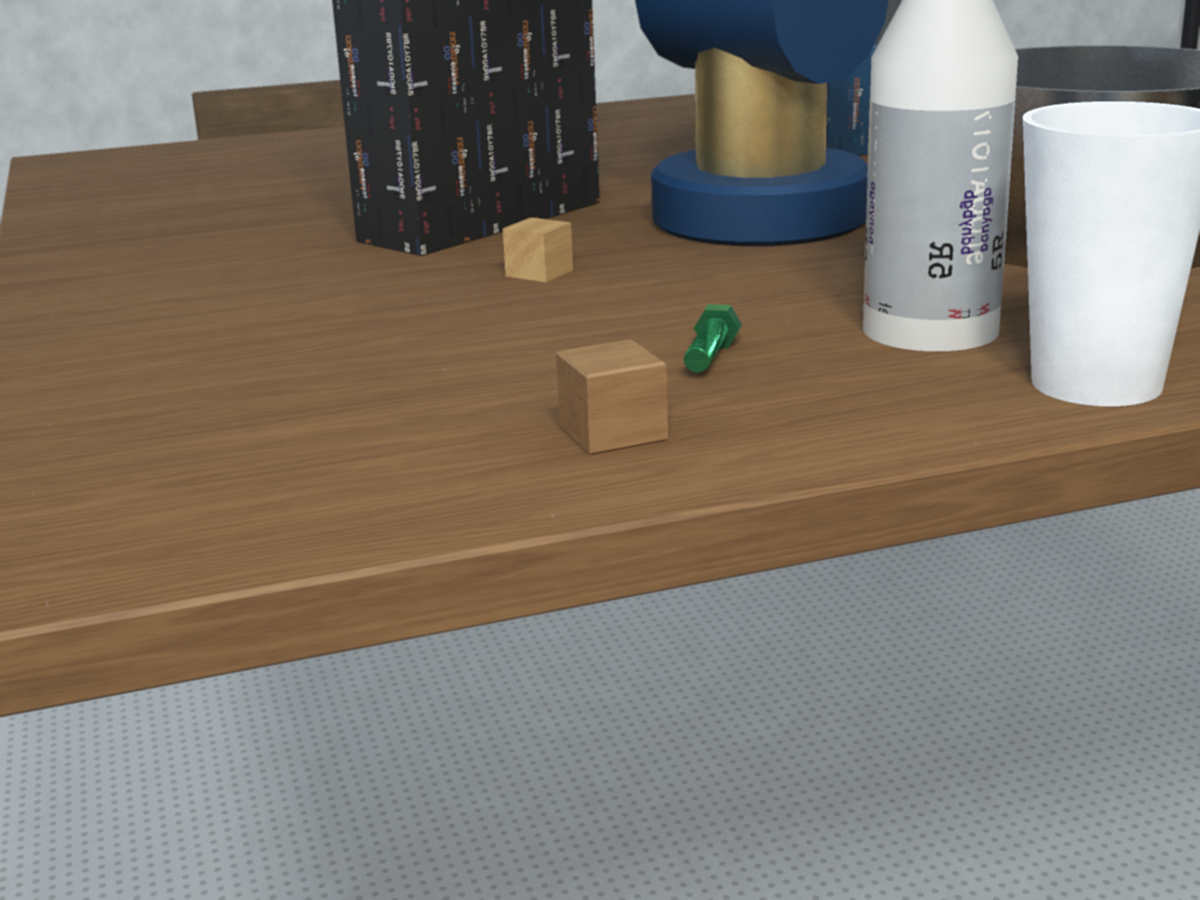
From where the camera stands, is the cube near x=538, y=249 or the cup near x=1108, y=244 closer? Answer in a sentence.
The closer one is the cup.
From where this photo was taken, how far away is the bolt near x=711, y=336? Tell me briefly.
67.4 cm, roughly.
how far away is pixel x=1108, y=82 from the camera in this shot
Tell me briefly.
Roughly 90.9 cm.
